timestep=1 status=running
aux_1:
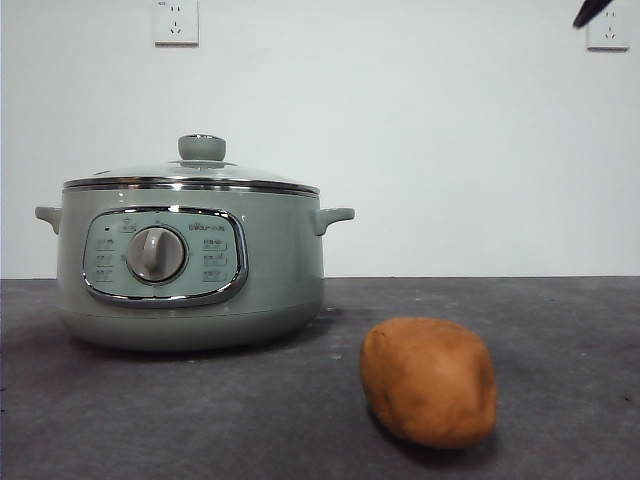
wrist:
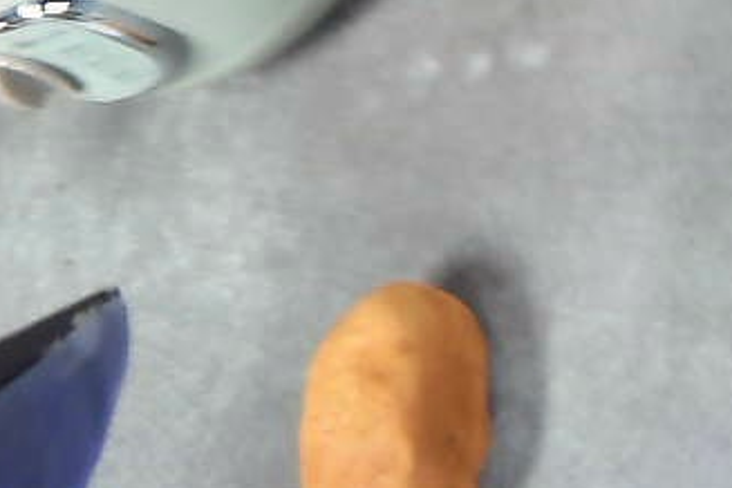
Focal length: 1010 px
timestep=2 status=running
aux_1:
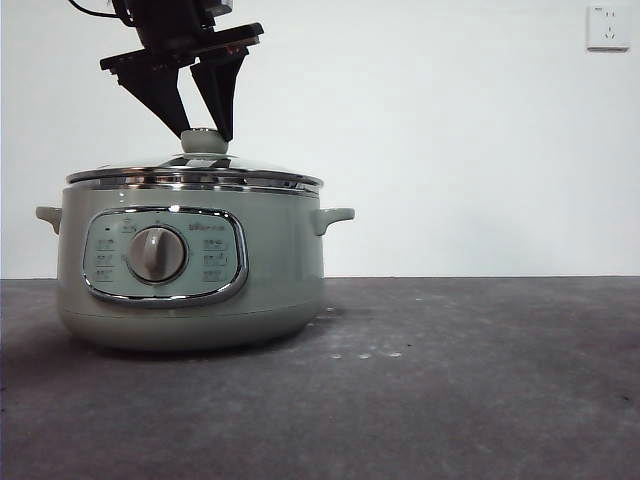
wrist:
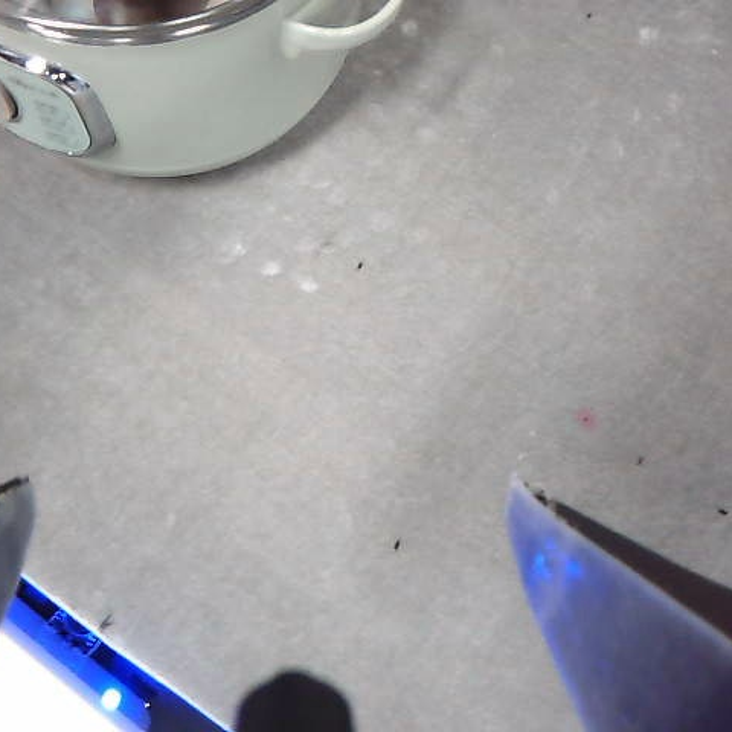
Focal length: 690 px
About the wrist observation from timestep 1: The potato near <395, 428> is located 20 cm from the end effector's fingertips.
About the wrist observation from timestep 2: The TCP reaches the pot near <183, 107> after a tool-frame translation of 5 cm to the left, 7 cm up and 26 cm forward.
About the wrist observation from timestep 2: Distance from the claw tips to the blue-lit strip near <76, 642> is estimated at 8 cm.
